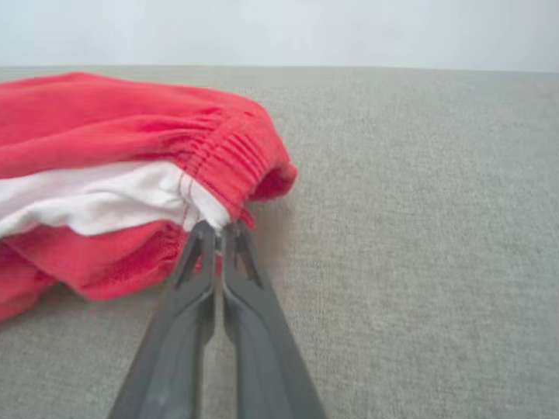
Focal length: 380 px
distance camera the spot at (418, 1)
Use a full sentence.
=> Measured from the camera, the spot at (418, 1) is 20.2 inches away.
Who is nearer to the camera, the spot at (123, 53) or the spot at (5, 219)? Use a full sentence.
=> In the comparison between the spot at (123, 53) and the spot at (5, 219), the closer to the camera is the spot at (5, 219).
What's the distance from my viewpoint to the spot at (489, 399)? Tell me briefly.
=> The depth of the spot at (489, 399) is 5.4 inches.
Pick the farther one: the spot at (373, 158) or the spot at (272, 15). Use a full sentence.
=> Looking at the spot at (373, 158) and the spot at (272, 15), the one further back is the spot at (272, 15).
